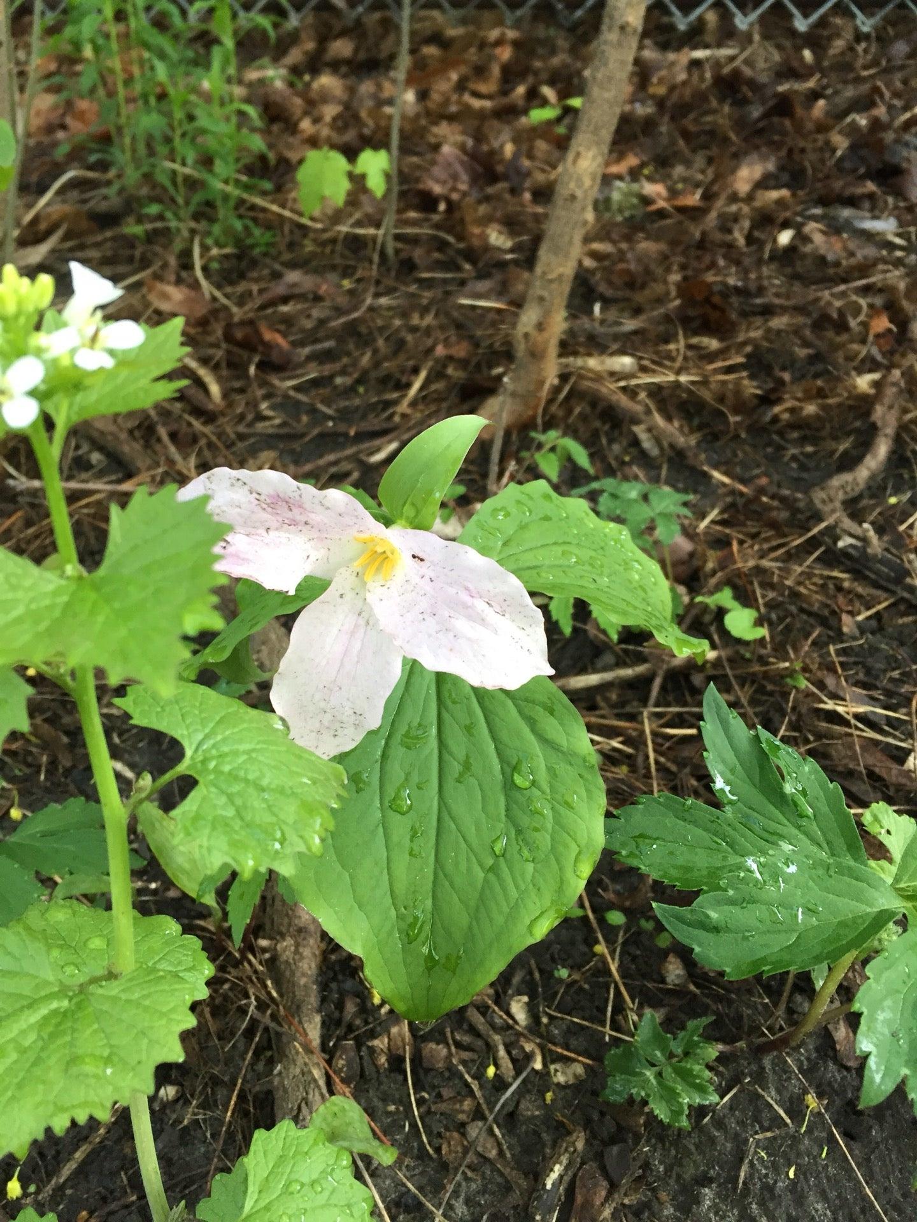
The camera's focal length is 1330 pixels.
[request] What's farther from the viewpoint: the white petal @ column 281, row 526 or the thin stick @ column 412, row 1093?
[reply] the thin stick
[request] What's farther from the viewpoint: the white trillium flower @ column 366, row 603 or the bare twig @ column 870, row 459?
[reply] the bare twig
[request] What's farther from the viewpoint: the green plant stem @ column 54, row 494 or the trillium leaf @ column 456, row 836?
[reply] the trillium leaf
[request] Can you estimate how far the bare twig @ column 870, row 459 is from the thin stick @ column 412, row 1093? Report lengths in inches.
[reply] 12 in
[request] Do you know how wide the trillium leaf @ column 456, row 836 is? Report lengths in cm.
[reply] 9 cm
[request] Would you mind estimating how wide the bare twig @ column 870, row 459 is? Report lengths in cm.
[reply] 1 cm
